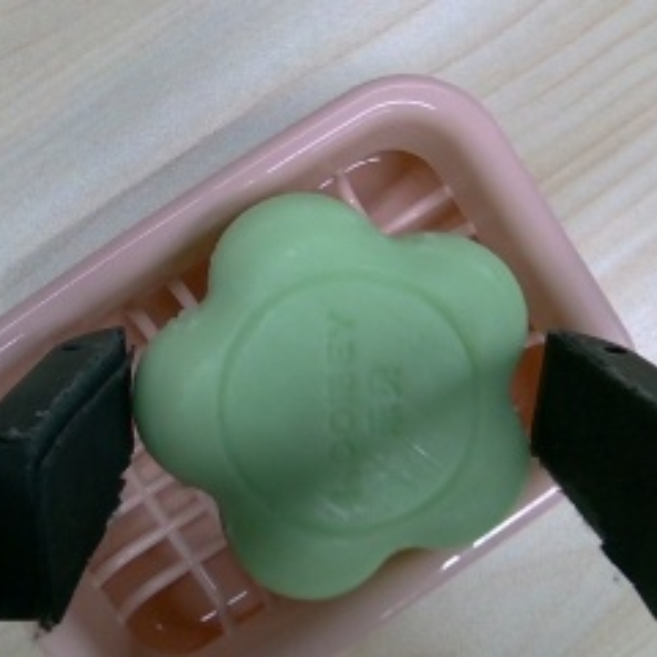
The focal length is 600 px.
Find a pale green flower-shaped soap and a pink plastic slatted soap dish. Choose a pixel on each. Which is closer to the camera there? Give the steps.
Pale green flower-shaped soap: pixel (324, 403), depth ≈ 8.8 cm
Pink plastic slatted soap dish: pixel (401, 149), depth ≈ 11.5 cm
Depths: 8.8 < 11.5
Closer to the camera: pale green flower-shaped soap
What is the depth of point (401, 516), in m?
0.089
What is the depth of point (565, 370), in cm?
8.7
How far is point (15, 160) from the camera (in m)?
0.134
